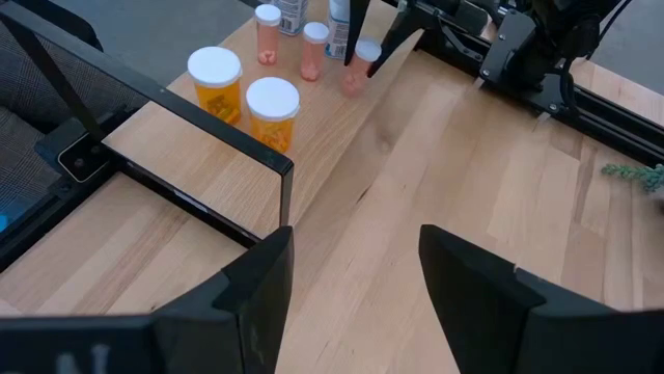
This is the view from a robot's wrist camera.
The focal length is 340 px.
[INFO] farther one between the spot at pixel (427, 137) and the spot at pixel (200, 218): the spot at pixel (427, 137)
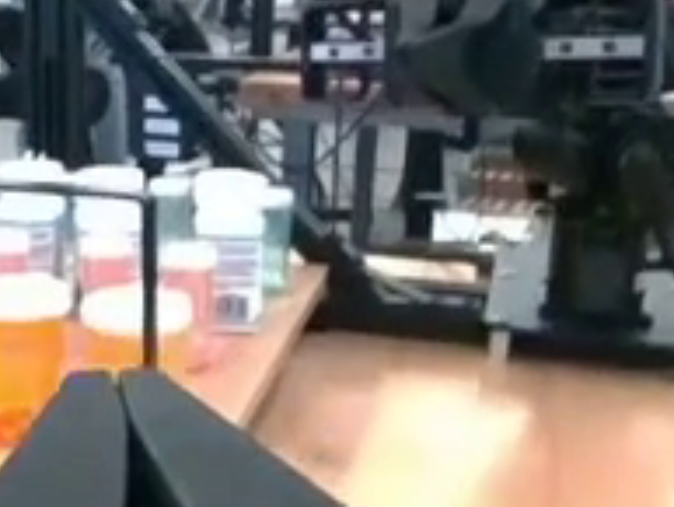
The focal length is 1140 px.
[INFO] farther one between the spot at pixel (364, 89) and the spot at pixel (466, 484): the spot at pixel (364, 89)
